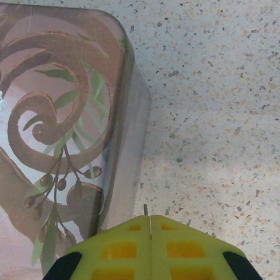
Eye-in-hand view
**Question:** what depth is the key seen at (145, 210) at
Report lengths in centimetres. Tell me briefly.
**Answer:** Roughly 16.0 cm from the viewpoint.

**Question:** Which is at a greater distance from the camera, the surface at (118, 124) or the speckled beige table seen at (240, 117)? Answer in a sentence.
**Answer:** The speckled beige table seen at (240, 117) is farther.

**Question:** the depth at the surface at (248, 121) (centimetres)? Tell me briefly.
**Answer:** 15.1 cm, roughly.

